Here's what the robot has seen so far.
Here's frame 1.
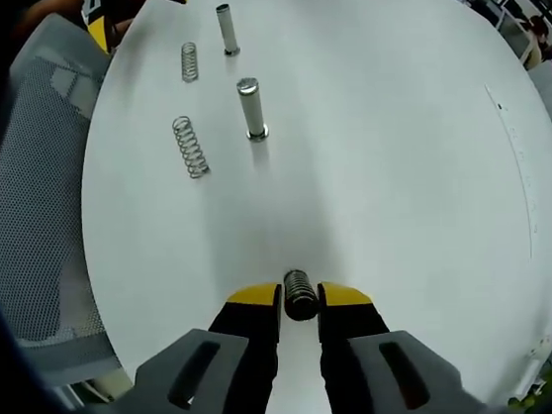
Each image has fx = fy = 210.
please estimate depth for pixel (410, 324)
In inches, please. Roughly 5.0 inches.
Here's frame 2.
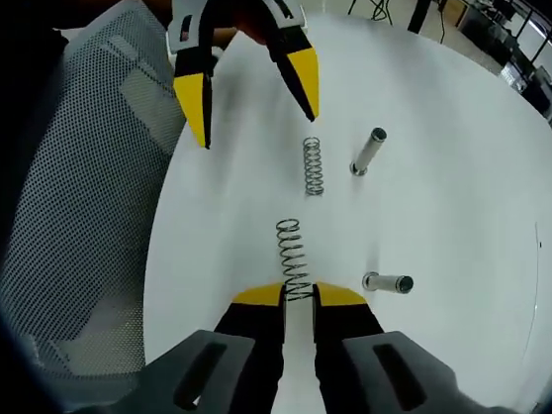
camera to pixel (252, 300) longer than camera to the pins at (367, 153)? Nope.
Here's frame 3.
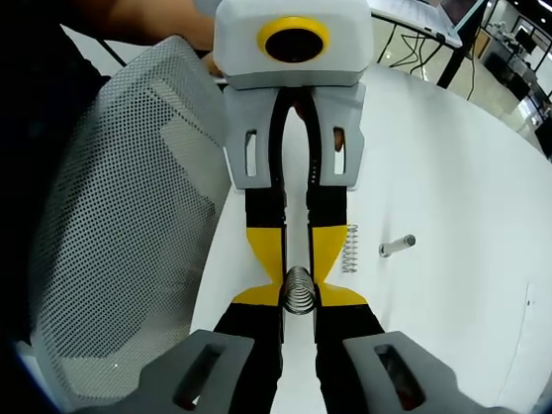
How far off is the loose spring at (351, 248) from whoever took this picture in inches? Roughly 8.5 inches.
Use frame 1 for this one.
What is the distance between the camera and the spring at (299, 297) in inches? Roughly 3.8 inches.
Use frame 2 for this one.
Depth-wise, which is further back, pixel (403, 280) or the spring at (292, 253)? The spring at (292, 253).
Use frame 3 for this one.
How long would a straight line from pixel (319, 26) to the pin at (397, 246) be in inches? Roughly 7.4 inches.
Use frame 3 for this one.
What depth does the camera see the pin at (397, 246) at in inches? Roughly 6.8 inches.
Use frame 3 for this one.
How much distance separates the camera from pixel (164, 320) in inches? Roughly 8.4 inches.
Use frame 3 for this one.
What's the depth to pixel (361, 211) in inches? Roughly 9.1 inches.
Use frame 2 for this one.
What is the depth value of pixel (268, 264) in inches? Roughly 6.6 inches.
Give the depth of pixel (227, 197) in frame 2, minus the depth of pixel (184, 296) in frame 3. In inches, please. -2.3 inches.
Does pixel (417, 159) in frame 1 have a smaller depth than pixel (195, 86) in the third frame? Yep.
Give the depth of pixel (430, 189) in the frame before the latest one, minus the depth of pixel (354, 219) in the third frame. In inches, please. -2.0 inches.
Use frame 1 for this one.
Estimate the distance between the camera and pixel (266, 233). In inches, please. Roughly 5.5 inches.
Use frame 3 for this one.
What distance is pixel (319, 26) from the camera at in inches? Roughly 2.0 inches.
